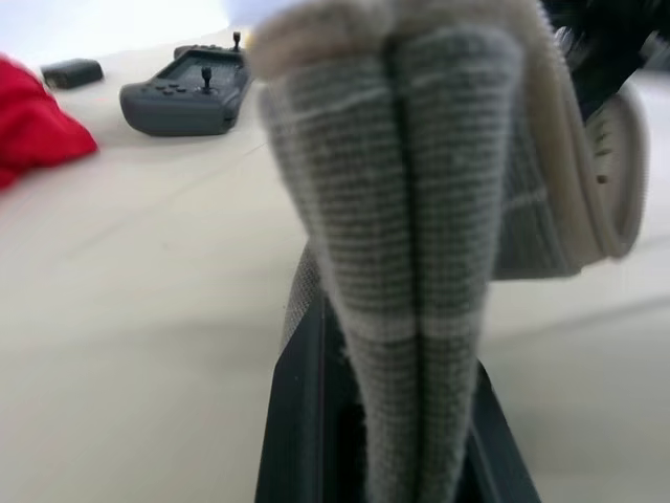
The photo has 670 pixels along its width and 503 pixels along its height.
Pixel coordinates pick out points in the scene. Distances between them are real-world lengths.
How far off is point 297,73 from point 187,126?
351 mm

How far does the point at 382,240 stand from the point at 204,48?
1.784 feet

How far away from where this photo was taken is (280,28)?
0.171 ft

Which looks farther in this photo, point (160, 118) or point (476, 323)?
point (160, 118)

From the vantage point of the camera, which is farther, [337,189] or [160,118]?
[160,118]

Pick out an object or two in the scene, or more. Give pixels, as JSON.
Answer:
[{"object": "grey fabric", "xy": [419, 210]}]

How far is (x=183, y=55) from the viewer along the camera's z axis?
0.479 m

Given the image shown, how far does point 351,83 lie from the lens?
52 millimetres

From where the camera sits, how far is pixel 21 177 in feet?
1.049

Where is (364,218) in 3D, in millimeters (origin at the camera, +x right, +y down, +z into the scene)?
(4, -5, 56)

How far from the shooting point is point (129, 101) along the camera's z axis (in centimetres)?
35.5

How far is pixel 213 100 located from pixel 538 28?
34.0 cm

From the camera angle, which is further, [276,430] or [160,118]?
[160,118]

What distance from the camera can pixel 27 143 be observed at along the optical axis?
1.020 ft

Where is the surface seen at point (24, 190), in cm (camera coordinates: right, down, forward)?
(-22.8, -4.6, 30.5)

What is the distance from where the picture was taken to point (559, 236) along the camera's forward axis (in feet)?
0.283

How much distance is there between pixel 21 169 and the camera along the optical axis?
318mm

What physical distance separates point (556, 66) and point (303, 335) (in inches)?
2.49
